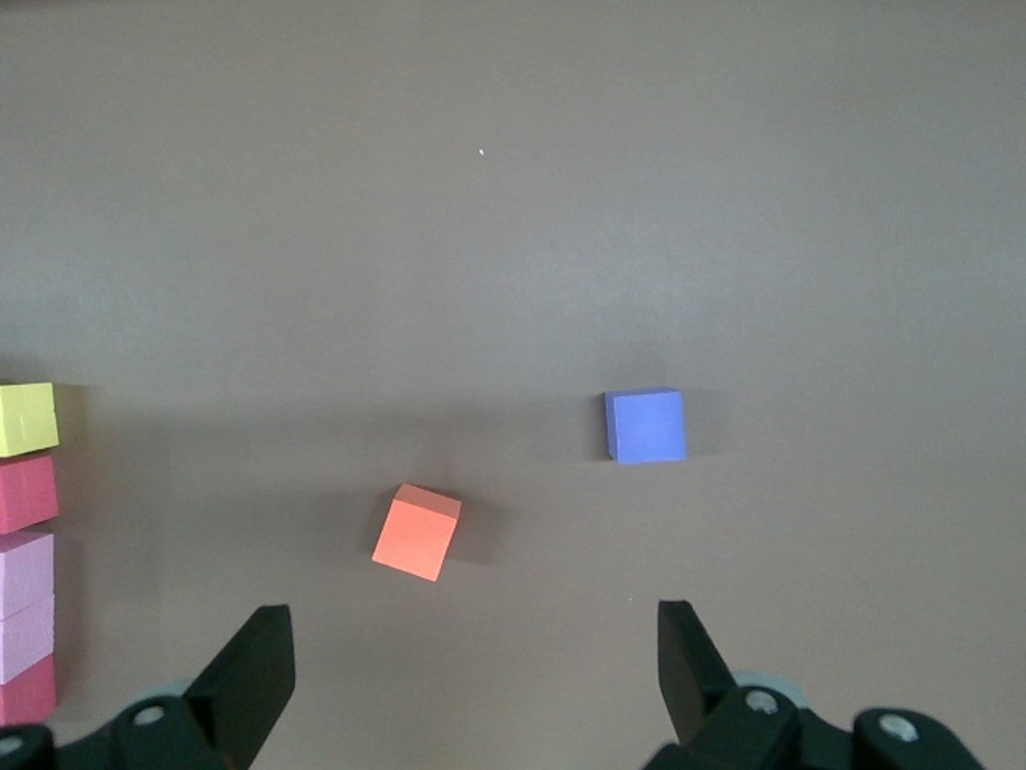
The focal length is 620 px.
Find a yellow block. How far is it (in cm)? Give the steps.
Position in the image: (26, 405)
Endpoints: (26, 385), (29, 451)
Size in the image = sqrt((29 - 26)^2 + (451 - 385)^2) = 66 px
Actual size ≈ 6.1 cm
Distance from the camera = focal length * actual size / size in the image = 620 * 6.1 / 66 = 57.3 cm
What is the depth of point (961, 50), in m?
0.564
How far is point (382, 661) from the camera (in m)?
0.613
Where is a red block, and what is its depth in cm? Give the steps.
Position in the image: (26, 477)
Endpoints: (28, 456), (28, 525)
Size in the image = 525 - 456 = 69 px
Actual size ≈ 6.4 cm
Distance from the camera = focal length * actual size / size in the image = 620 * 6.4 / 69 = 57.5 cm
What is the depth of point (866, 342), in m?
0.586
